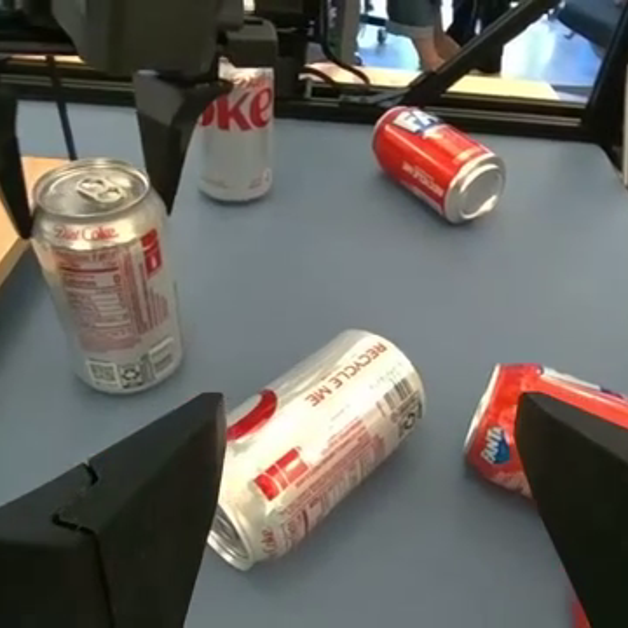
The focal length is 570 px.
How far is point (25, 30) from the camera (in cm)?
21.4
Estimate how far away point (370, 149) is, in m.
0.581
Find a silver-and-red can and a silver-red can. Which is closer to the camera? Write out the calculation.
Silver-and-red can: pixel (323, 424), depth ~ 24.9 cm
Silver-red can: pixel (431, 157), depth ~ 47.0 cm
Depths: 24.9 < 47.0
Closer to the camera: silver-and-red can
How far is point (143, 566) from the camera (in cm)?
7.0
